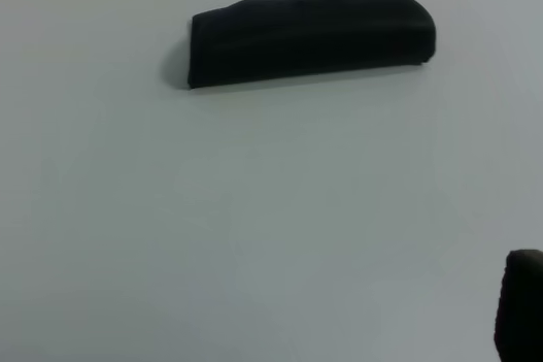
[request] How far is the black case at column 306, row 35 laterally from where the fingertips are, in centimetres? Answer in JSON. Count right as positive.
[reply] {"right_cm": 5.9}
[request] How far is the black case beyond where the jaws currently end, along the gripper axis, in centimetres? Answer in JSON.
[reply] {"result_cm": 33.8}
